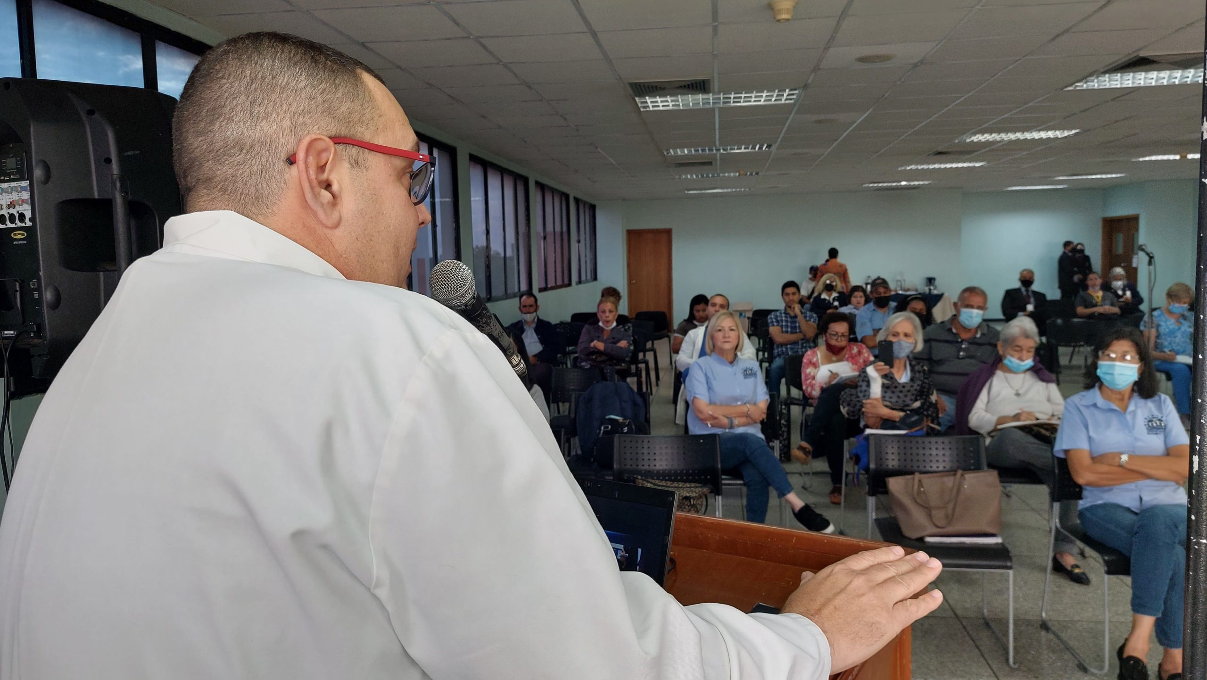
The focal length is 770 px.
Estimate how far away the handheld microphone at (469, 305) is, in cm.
101.2
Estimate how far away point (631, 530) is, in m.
1.150
